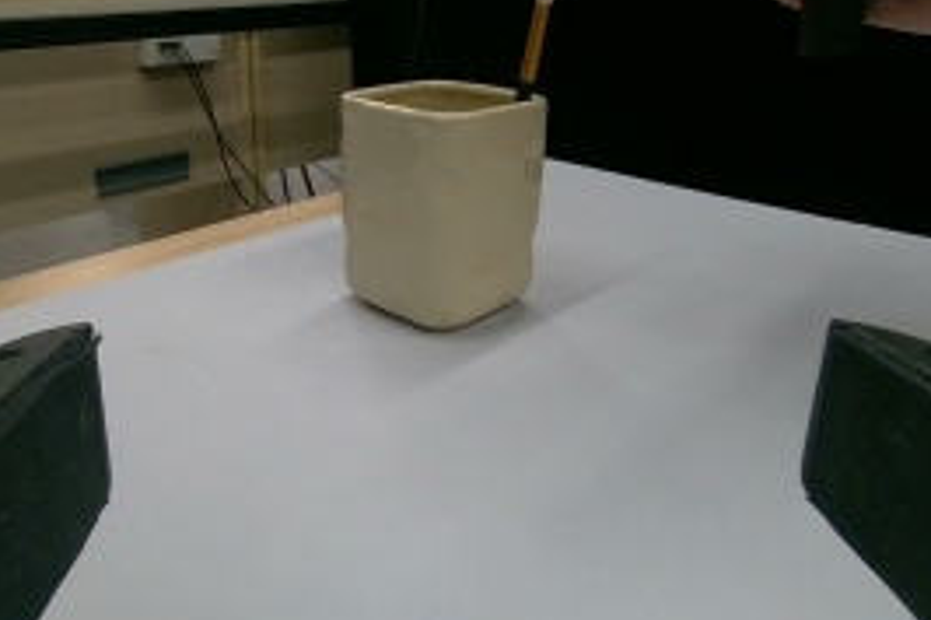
To fit around the cream square cup, the fingers should spread 95 mm.
